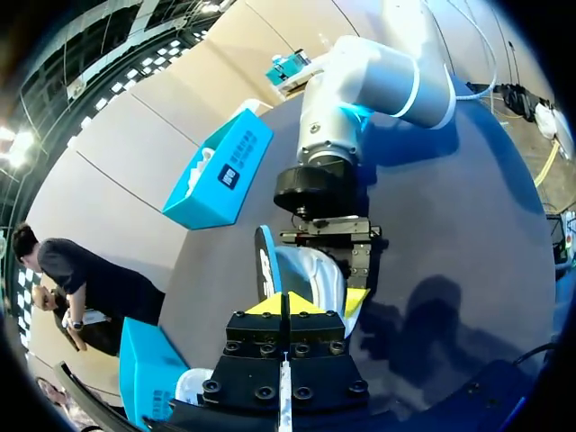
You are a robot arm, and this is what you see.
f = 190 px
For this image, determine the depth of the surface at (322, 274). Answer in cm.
16.9

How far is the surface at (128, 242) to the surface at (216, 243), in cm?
117.9

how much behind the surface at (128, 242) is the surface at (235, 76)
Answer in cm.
102.9

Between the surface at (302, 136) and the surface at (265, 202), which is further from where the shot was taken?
surface at (265, 202)

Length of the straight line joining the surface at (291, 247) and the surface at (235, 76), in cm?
294.7

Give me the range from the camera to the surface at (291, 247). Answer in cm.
17.9

